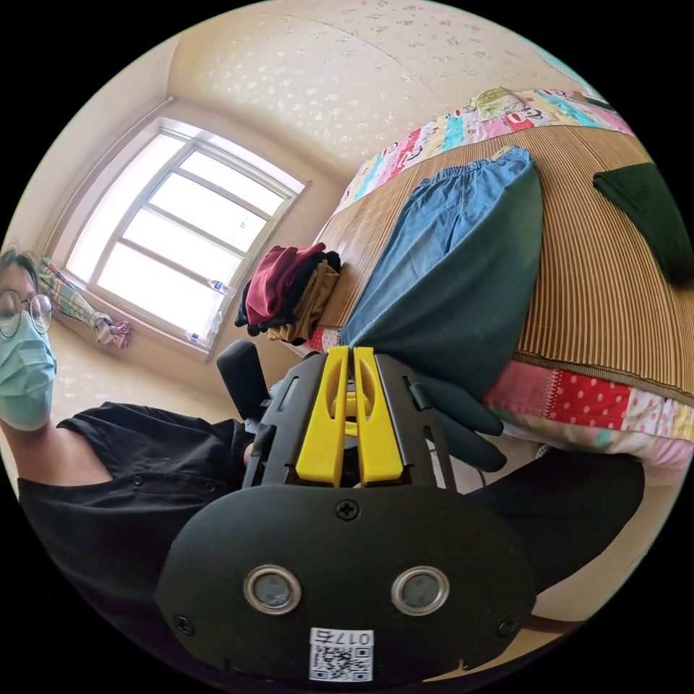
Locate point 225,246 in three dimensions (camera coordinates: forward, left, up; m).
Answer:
(1.408, 1.051, 0.926)

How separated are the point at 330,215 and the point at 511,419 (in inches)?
81.17

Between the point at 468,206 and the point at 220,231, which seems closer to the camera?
the point at 468,206

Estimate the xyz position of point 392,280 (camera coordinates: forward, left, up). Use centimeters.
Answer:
(43.5, -10.2, 16.8)

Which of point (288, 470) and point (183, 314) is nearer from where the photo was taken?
point (288, 470)

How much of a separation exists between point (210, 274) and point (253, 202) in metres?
0.797

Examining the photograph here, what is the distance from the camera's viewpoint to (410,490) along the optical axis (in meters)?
0.048

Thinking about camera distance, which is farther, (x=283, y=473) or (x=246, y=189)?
(x=246, y=189)

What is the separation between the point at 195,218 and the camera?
1234 millimetres

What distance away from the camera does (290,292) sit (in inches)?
23.66

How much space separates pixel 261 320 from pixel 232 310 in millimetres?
1015

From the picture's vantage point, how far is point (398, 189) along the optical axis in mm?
632

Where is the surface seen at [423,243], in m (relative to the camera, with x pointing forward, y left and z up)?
(0.404, -0.174, 0.253)

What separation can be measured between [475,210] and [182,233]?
2.054 meters

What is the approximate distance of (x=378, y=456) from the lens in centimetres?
6.4

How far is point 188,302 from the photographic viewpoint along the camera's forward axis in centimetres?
134.4

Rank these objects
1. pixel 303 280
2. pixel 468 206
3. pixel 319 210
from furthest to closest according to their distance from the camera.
pixel 319 210
pixel 303 280
pixel 468 206

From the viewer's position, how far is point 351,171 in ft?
4.677

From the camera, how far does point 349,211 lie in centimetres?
97.7

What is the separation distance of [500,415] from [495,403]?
0.85 inches

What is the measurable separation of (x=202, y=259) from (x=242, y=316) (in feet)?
3.661

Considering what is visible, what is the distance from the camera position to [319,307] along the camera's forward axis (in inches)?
26.25

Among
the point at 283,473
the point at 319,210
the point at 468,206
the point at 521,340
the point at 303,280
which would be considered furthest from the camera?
the point at 319,210
